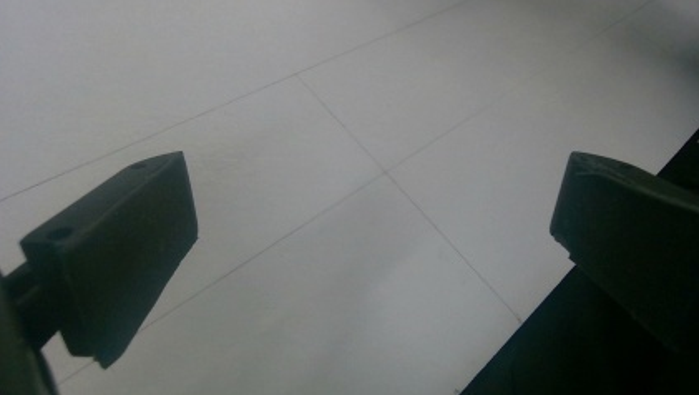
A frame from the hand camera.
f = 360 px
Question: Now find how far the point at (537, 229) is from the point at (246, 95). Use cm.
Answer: 19.4

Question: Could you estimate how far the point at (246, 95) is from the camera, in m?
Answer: 0.224

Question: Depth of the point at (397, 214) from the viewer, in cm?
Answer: 20.0

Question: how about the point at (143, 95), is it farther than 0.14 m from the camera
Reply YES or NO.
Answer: YES.

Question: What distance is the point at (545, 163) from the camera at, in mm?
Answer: 236

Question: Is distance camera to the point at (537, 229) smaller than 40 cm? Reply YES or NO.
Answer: YES.

